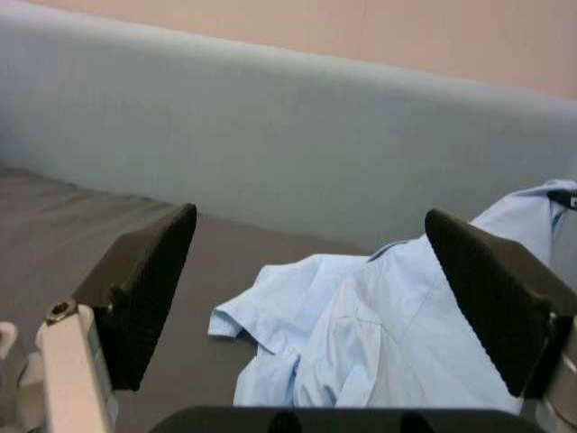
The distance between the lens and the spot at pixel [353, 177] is 81 cm.
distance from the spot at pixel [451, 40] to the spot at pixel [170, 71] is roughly 78 cm
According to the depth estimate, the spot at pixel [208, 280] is 61 cm from the camera.
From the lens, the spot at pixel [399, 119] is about 77 cm away.
